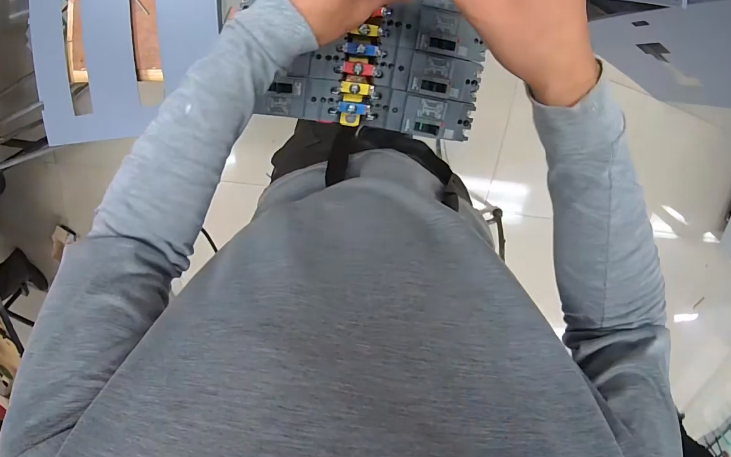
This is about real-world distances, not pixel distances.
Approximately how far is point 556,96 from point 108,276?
0.29 meters

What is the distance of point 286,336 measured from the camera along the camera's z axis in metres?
0.19

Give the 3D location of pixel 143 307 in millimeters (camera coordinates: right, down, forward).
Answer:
(-146, 54, 222)

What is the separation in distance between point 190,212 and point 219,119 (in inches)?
3.02

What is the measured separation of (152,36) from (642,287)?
671 millimetres

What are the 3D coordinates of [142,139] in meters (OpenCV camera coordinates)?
(-0.170, -0.065, 0.253)

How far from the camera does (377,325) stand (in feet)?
0.72

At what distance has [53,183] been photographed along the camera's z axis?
1.13 meters

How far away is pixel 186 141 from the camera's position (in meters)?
0.25

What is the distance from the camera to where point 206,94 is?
24.3 cm

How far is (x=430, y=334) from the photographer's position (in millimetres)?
221

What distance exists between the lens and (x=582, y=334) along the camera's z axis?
0.875ft

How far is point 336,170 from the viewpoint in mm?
439

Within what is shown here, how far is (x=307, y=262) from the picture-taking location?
256mm

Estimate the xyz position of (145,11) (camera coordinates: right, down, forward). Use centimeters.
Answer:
(-33.6, -32.1, 44.8)
